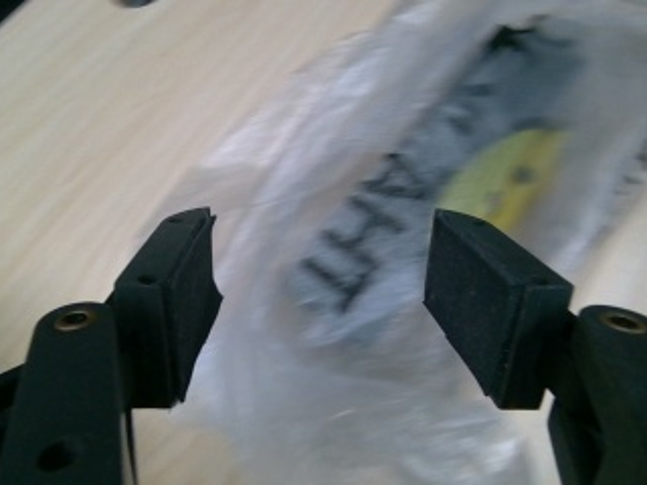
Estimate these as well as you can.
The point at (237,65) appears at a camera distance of 31 cm.
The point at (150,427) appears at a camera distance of 22 cm.
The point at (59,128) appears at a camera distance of 30 cm.
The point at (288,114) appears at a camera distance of 30 cm.
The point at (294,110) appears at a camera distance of 30 cm.
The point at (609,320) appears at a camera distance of 8 cm.
